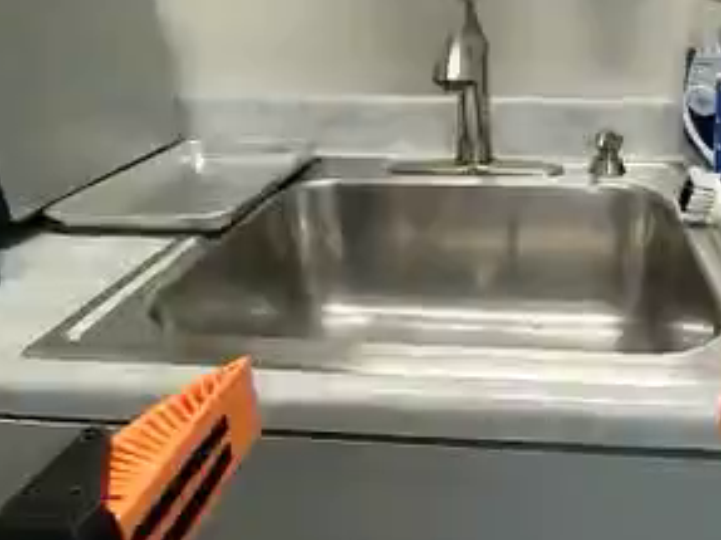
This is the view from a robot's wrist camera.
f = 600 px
### Can you tell how far the metal tray at [172, 192] is from the camera? Answer in centimeters.
88.2

### What's farther from the viewpoint: the microwave at [38, 76] or the steel sink at [460, 267]?
steel sink

### distance from camera to the spot at pixel [528, 43]? Answer in centimeters.
87.0

### how much behind the spot at pixel [272, 312] is the spot at pixel [350, 74]
Answer in centimeters.
13.8

### How far back from the lens is the spot at pixel [533, 385]? Answer in centimeters.
42.8

### Measured from the camera, is the spot at pixel [516, 428] farther than the spot at pixel [518, 315]? Return a boolean.
false

### Find the distance between the spot at pixel [518, 498] and the camera. Answer in centimeters.
44.6

